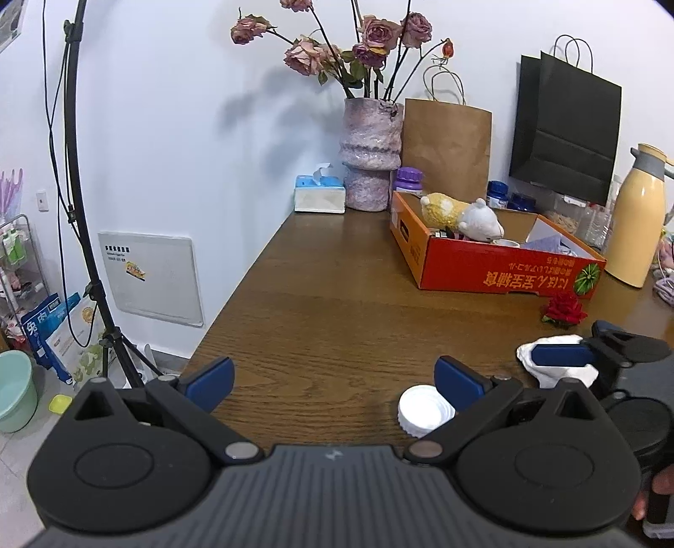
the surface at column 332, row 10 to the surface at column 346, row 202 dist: 488 mm
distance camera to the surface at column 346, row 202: 674 mm
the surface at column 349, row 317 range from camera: 326 mm
